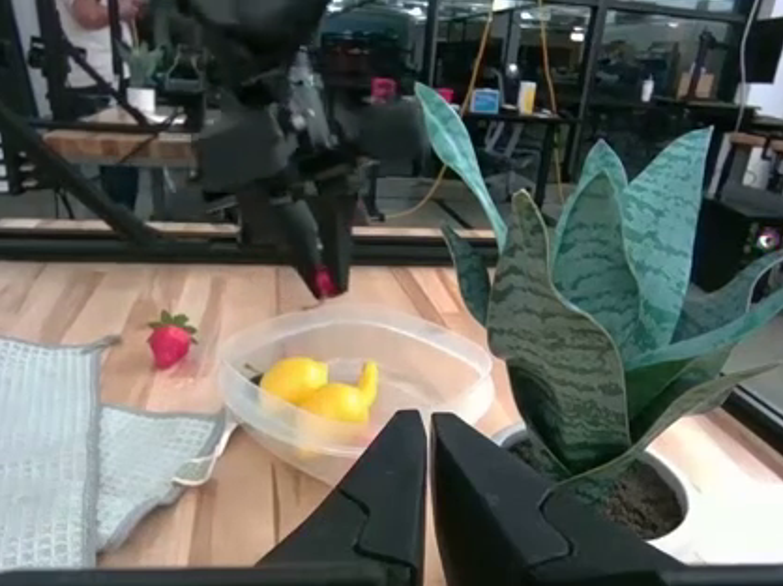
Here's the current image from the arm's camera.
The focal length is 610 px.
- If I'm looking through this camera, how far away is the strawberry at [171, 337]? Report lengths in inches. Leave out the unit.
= 19.1
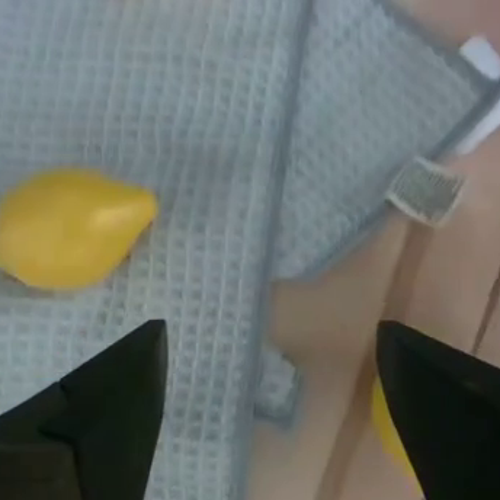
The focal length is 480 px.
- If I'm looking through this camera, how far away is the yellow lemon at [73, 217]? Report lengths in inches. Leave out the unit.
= 6.1
